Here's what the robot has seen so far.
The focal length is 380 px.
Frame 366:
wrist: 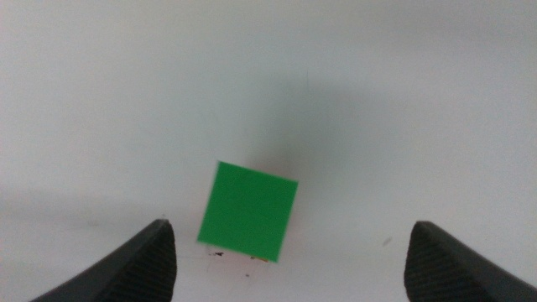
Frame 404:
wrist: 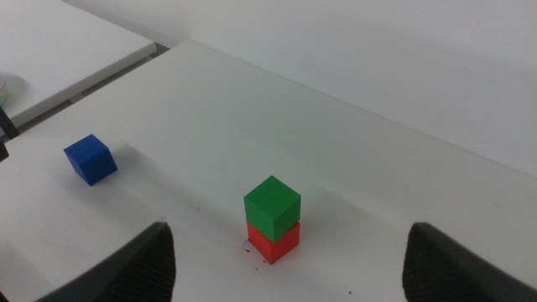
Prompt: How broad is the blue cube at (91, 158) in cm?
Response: 6cm

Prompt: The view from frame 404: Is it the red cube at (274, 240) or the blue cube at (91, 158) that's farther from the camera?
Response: the blue cube

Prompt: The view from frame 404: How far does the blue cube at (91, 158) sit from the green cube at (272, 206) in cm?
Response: 30cm

